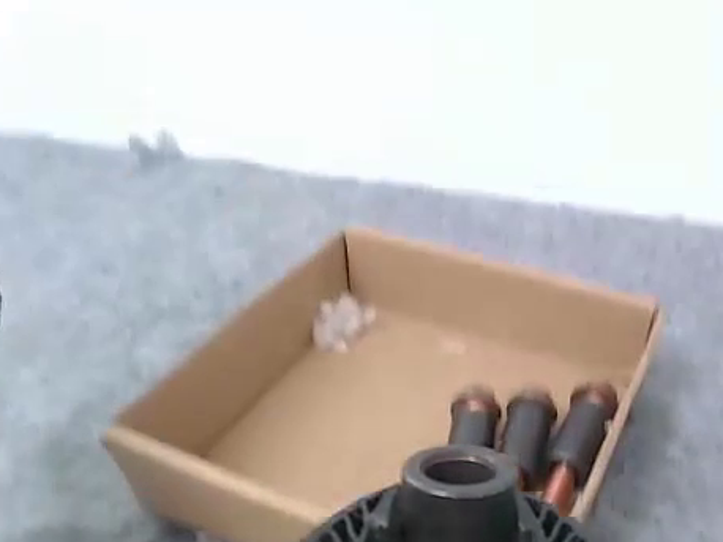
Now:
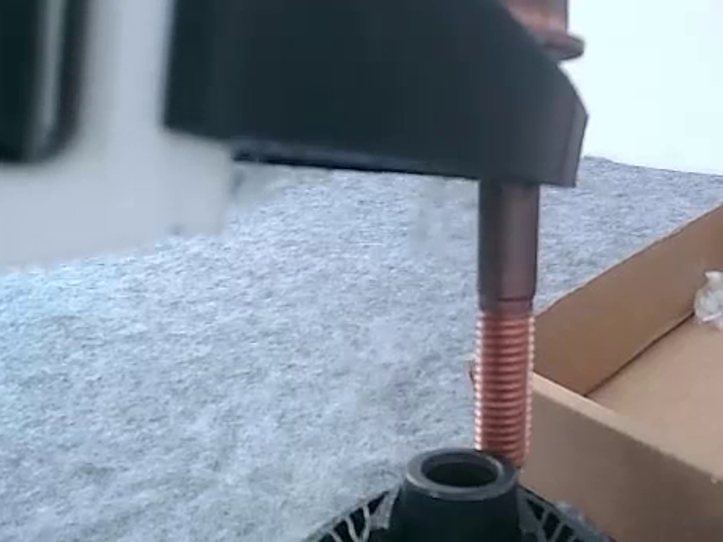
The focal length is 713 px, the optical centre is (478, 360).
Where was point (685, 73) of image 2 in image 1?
[306, 93]
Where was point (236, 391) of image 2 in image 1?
out of view
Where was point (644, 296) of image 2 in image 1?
[264, 337]
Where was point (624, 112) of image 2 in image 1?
[259, 123]
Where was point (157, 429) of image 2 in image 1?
out of view
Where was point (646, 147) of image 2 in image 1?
[285, 154]
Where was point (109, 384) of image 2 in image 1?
out of view
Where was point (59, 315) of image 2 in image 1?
out of view
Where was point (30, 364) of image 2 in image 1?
out of view
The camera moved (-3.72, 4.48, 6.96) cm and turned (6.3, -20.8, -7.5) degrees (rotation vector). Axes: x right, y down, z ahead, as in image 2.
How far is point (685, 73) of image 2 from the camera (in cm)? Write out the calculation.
Same point in image 1: (306, 93)
Lens distortion: small
Corrected for the turn = (306, 93) rotated by (-6.3, 20.8, 7.5) degrees = (599, 180)
Parallax in y = 180 - 73 = 107 px
Pixels from centre = 180 - 360 = -180 px
Depth = (focal length * move down - pixels from centre * move ahead) / parallax = (713 * 4.48 - (-180) * 6.96) / 107 = (3194.24 - (-1252.8)) / 107 = 4447.04 / 107 = 41.6 cm
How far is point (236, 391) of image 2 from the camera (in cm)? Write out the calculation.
Same point in image 1: out of view, so can't triangulate
Depth by eye: about 28.6 cm
